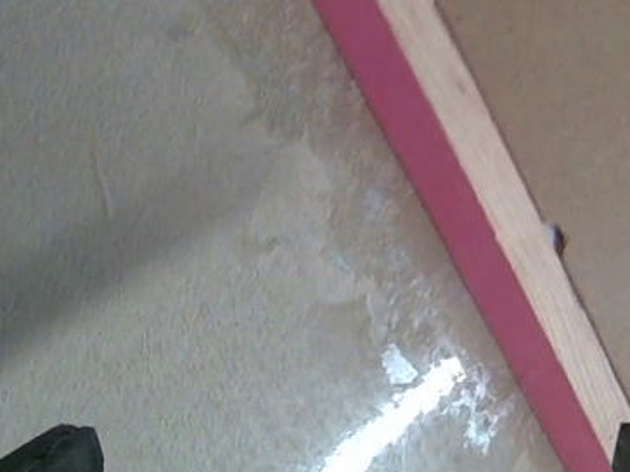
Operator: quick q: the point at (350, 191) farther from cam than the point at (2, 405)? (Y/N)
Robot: Y
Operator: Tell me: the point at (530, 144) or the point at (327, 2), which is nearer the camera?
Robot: The point at (327, 2)
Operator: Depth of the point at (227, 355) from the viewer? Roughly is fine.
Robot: About 0.14 metres
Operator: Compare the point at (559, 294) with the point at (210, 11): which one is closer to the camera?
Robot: The point at (210, 11)
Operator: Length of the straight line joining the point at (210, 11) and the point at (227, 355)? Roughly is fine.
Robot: About 0.07 metres
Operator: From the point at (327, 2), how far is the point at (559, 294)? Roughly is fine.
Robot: About 0.09 metres
